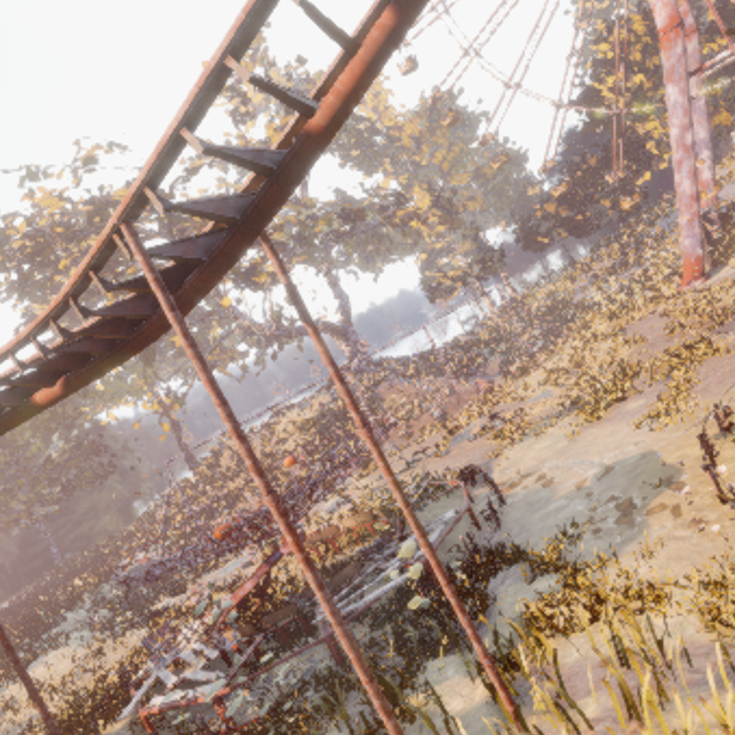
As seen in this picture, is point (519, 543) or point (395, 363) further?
point (395, 363)

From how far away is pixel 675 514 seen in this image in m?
15.7

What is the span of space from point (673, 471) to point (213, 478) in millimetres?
45861

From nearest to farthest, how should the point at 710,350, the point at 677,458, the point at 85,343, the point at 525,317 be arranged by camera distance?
1. the point at 85,343
2. the point at 677,458
3. the point at 710,350
4. the point at 525,317

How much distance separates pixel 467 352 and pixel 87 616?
111 feet

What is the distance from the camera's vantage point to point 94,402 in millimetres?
73561

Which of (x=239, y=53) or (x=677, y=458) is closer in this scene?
(x=239, y=53)

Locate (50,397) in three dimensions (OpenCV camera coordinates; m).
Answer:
(-5.68, 0.49, 13.52)

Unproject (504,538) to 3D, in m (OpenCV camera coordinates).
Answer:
(4.05, 4.90, 20.19)

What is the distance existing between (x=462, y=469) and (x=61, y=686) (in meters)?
17.5

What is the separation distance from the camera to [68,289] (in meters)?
10.3

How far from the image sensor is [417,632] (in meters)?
17.4

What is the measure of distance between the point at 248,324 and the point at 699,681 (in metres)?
48.3

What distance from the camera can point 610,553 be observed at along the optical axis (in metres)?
15.7

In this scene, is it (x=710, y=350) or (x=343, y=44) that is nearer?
(x=343, y=44)

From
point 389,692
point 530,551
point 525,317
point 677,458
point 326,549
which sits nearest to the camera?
point 389,692

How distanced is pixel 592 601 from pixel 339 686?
6263mm

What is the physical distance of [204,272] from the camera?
32.5ft

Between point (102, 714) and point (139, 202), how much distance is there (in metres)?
18.7

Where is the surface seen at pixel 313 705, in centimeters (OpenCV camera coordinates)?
(-112, 766, 1675)

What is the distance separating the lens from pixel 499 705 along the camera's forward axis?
12132 millimetres

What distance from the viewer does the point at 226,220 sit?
29.9ft

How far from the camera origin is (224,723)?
18515 millimetres
